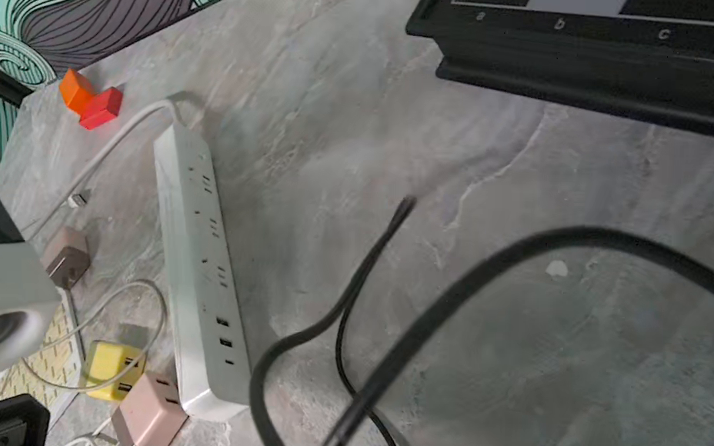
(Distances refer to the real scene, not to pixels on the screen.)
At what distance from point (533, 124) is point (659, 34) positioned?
0.219ft

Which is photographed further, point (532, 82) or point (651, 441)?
point (532, 82)

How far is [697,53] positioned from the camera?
0.721 ft

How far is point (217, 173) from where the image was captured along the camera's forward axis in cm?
40.8

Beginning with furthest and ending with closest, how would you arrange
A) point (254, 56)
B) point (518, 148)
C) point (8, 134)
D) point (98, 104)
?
point (8, 134), point (98, 104), point (254, 56), point (518, 148)

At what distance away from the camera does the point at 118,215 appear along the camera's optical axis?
467 mm

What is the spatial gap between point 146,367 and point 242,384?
0.12m

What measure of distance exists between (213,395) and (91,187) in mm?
338

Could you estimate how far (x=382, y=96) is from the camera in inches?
13.62

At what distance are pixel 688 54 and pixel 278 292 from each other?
22.3 cm

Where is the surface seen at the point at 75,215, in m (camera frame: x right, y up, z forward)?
(-0.305, 0.008, 0.516)

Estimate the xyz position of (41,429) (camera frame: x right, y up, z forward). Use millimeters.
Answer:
(-128, -79, 185)

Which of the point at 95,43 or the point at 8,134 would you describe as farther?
the point at 8,134

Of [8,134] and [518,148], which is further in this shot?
[8,134]

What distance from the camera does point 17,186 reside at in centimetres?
65.3

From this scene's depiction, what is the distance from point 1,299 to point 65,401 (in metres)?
0.35

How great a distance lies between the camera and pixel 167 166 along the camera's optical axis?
0.38 m

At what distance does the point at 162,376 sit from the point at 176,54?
31.2 centimetres

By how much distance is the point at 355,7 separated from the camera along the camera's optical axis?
391mm

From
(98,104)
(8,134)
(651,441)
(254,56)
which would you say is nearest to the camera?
(651,441)

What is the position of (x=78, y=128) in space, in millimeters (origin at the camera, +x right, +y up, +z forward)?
(-343, 110, 593)

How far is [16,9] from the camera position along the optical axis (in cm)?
61.9

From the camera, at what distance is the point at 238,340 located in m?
0.32
